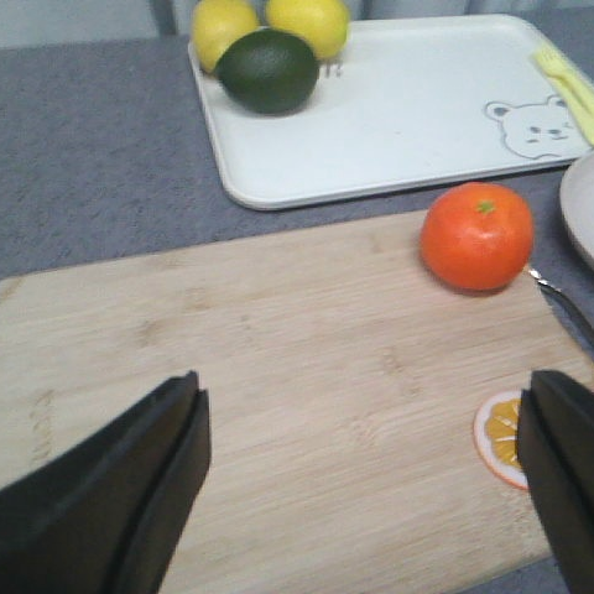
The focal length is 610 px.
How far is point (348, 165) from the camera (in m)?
0.496
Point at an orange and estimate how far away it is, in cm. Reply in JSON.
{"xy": [478, 229], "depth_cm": 36.8}
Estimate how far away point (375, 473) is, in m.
0.305
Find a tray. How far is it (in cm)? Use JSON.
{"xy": [428, 102], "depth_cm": 57.6}
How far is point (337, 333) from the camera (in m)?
0.362
